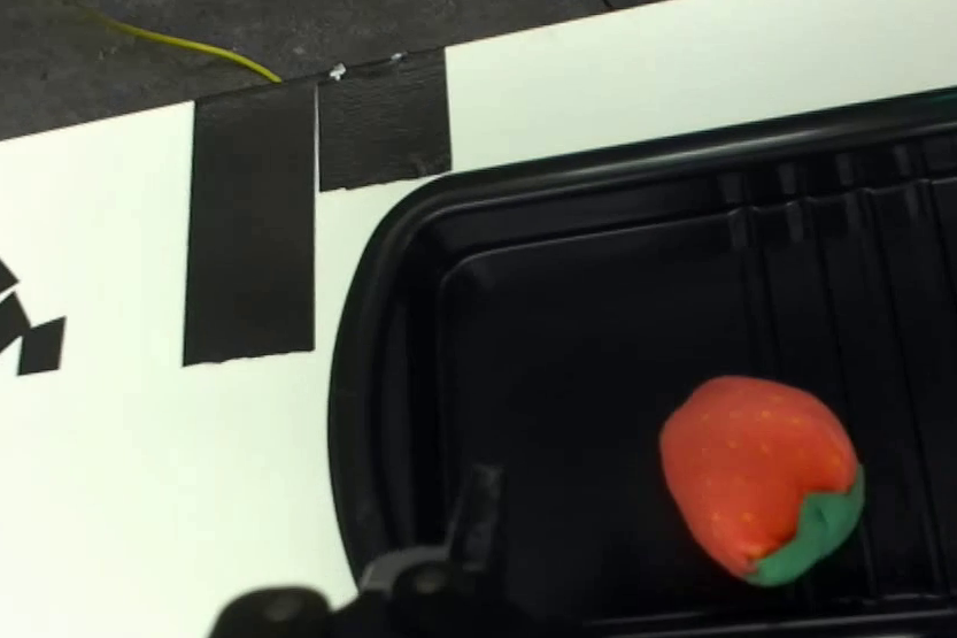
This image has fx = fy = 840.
If you use the black tray at x=576, y=339 as a reference, is the strawberry plush toy on the left or the right in the photo?
Right.
in the photo, does the strawberry plush toy have to go down or up to get to the black tray at x=576, y=339?
Up.
So the gripper opens to 2 centimetres. Is the strawberry plush toy too wide for it? Return a boolean.
True
